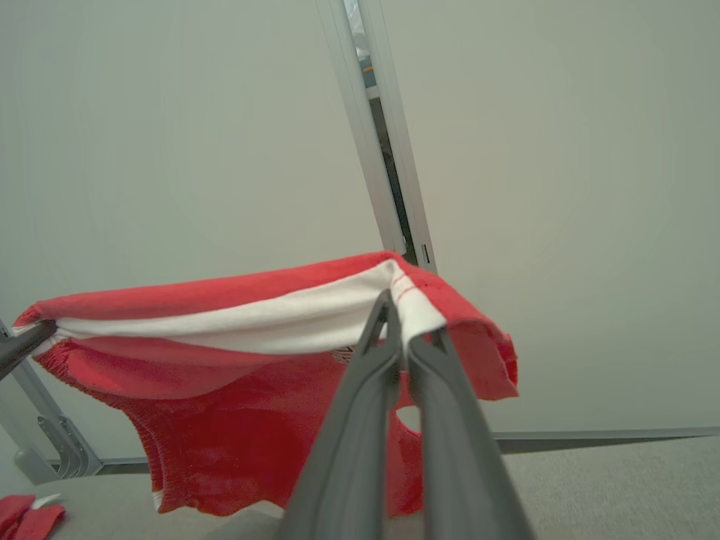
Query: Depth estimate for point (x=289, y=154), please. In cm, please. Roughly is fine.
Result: Approximately 63 cm.
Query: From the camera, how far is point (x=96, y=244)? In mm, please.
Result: Approximately 772 mm.
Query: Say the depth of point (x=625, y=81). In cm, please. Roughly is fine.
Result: Approximately 48 cm.
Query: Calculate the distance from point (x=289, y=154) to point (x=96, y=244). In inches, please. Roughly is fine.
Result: Approximately 18 in.
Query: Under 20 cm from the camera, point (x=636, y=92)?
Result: Nope.
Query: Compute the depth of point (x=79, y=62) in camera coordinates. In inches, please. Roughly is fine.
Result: Approximately 27 in.
